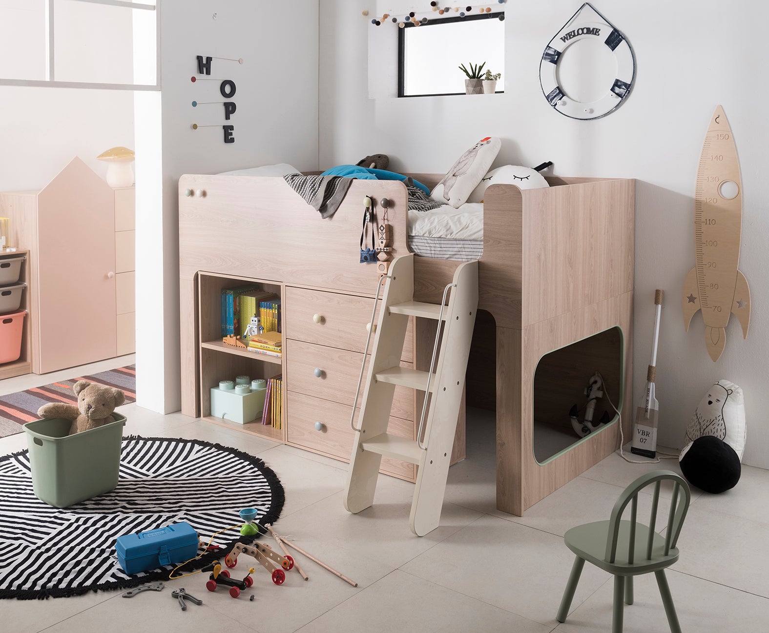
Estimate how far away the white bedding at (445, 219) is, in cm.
272.9
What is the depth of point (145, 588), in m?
2.143
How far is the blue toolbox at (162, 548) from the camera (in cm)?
224.6
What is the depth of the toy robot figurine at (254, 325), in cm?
352.7
